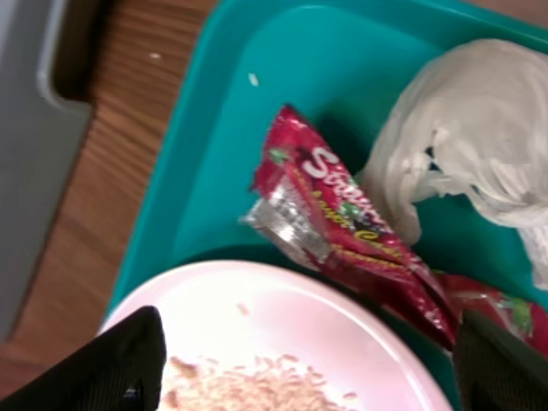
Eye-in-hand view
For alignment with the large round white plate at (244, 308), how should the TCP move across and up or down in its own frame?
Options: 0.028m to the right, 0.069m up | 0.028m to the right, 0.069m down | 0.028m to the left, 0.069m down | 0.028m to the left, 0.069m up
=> 0.028m to the left, 0.069m down
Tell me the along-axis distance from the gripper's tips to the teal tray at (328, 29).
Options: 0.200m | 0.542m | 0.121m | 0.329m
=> 0.121m
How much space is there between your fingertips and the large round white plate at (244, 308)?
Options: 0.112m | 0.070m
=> 0.112m
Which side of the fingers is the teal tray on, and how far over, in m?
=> 0.008m to the right.
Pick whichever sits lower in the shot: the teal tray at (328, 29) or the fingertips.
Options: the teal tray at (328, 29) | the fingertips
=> the fingertips
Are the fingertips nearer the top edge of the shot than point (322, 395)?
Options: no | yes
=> yes
